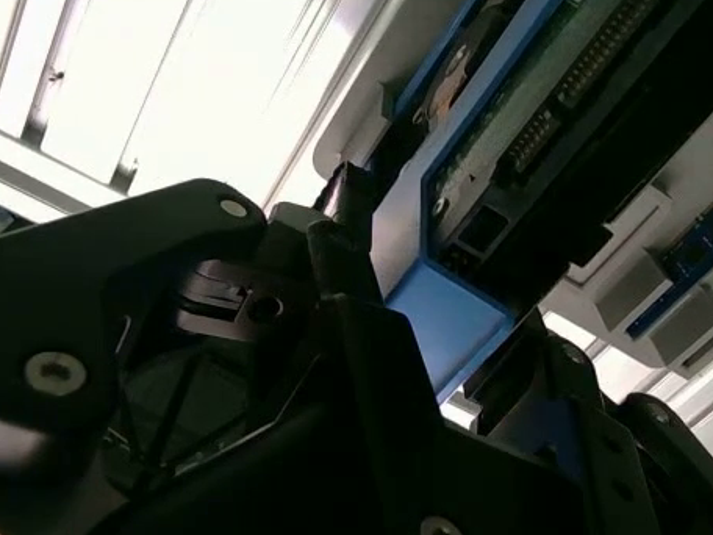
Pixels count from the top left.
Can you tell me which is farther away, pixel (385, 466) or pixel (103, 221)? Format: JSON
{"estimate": "pixel (103, 221)"}
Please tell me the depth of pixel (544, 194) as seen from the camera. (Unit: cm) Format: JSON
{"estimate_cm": 10.4}
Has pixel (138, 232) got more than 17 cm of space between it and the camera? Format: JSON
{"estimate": false}
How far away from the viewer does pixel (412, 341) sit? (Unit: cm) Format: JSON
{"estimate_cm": 9.4}
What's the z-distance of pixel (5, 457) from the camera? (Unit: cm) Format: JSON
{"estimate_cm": 6.2}
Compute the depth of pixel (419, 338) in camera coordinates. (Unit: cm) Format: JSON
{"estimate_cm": 11.8}
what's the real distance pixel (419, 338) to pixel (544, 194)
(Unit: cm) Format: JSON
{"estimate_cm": 3.5}
